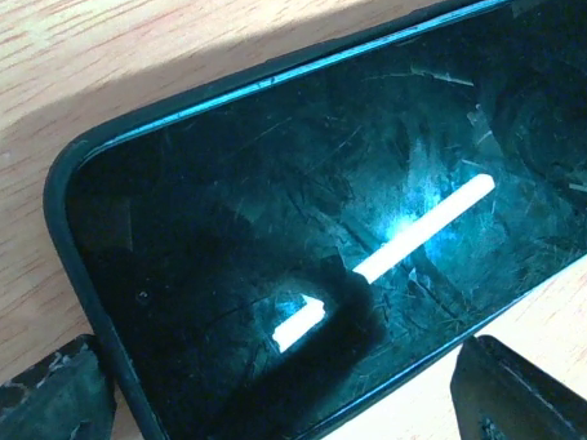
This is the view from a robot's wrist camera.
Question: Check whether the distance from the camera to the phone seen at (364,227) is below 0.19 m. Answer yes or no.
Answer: yes

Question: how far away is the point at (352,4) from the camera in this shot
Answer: 0.118 m

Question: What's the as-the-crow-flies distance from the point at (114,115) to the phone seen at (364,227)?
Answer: 0.056 m

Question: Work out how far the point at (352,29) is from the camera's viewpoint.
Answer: 0.118 m

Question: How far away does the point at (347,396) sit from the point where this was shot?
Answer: 0.112 m

